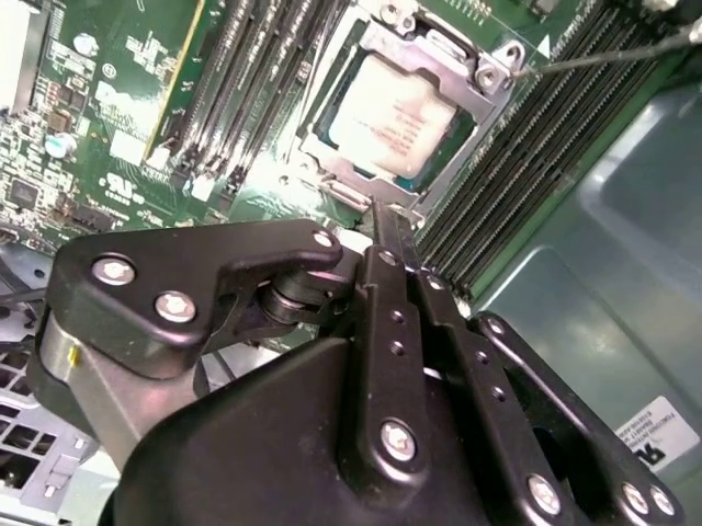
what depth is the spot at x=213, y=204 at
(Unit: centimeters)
20.7 centimeters
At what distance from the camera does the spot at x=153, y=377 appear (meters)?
0.072 meters
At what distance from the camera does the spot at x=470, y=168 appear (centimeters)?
19.9 centimeters
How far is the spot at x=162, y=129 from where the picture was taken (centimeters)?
16.3 centimeters
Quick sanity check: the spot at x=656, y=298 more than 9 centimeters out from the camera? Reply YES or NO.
YES
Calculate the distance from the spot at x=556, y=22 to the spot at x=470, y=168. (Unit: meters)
0.065 meters
